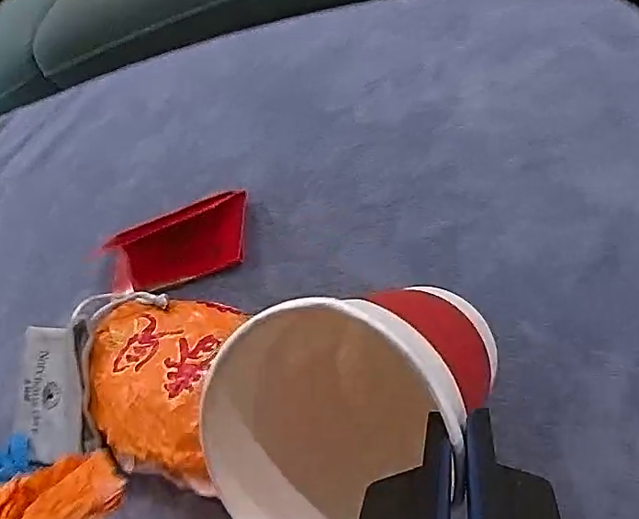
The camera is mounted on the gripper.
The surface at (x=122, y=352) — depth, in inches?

9.8

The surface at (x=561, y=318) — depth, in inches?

8.2

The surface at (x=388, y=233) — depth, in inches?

10.4

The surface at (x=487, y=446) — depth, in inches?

3.9

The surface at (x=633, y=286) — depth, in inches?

7.9

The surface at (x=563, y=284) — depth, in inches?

8.5

